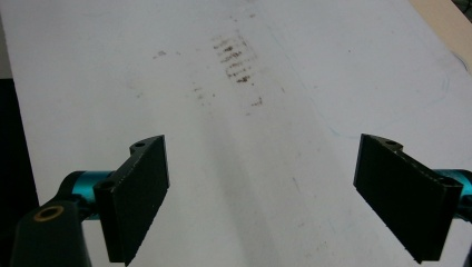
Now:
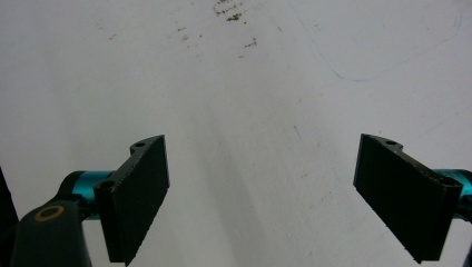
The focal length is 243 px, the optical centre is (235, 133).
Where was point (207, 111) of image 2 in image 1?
[216, 162]
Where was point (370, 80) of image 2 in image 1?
hidden
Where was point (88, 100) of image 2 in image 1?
[116, 149]
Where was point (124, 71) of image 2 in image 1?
[147, 125]
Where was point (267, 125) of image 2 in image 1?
[269, 176]
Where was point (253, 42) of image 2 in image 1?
[259, 102]
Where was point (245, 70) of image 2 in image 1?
[251, 126]
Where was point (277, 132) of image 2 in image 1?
[278, 184]
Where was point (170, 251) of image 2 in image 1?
out of view
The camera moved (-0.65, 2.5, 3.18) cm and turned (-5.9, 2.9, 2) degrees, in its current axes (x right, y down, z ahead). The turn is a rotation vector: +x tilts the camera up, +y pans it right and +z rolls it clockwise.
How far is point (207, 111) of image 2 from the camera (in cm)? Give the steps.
Match in image 1: (216, 162)
Lens distortion: small
Corrected for the turn = (216, 162) rotated by (5.9, -2.9, -2) degrees = (204, 138)
Parallax in y = 138 − 111 = 27 px
Pixels from centre = 138 − 133 = 5 px
Depth = (focal length × move down − pixels from centre × move ahead) / parallax = (243 × 2.5 − 5 × 3.18) / 27 = (607.5 − 15.9) / 27 = 591.6 / 27 = 21.9 cm
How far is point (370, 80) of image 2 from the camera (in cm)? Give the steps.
Match in image 1: hidden, so can't triangulate
Depth ≈ 24.0 cm
